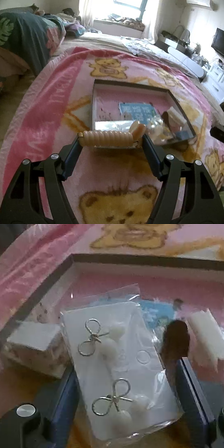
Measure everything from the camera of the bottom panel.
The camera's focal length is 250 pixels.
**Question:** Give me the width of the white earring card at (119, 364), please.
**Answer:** 4 cm

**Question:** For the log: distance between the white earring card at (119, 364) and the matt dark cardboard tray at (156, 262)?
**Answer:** 29 cm

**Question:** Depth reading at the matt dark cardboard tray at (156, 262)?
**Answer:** 38 cm

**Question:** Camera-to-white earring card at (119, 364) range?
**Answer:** 11 cm

